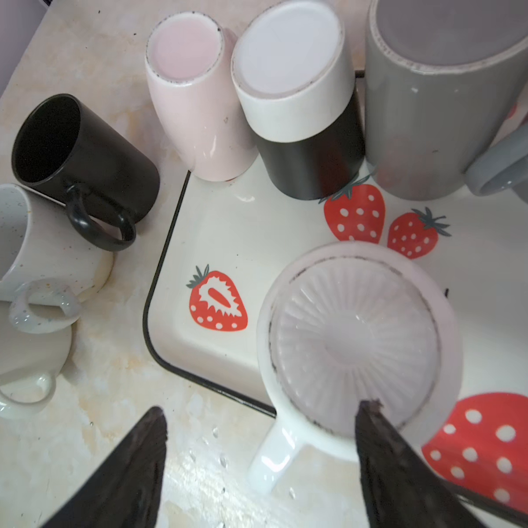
<question>With the camera as the reference point, is the strawberry tray @ 236,229 farther or closer than the mug @ 355,348?</question>
<answer>farther</answer>
<question>right or left: where does the strawberry tray @ 236,229 have to go to get to the mug @ 355,348?</question>
<answer>right</answer>
<question>Which vertical direction in the frame gets the mug @ 355,348 over to the strawberry tray @ 236,229?</question>
<answer>up</answer>
